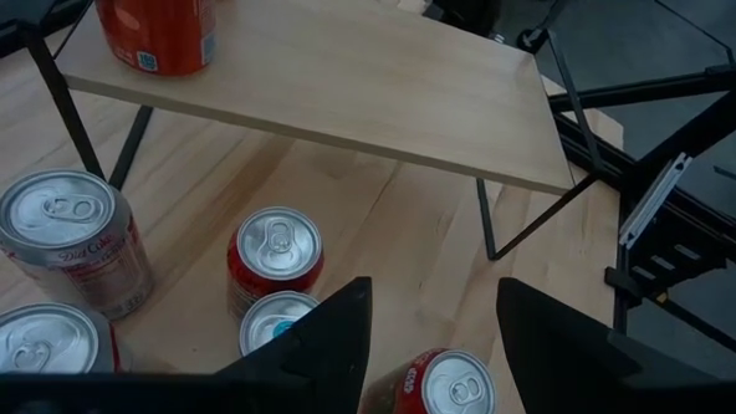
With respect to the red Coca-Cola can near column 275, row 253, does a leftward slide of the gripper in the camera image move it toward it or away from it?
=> Toward it.
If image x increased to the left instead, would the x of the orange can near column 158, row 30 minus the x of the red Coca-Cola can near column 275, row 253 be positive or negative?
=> Positive.
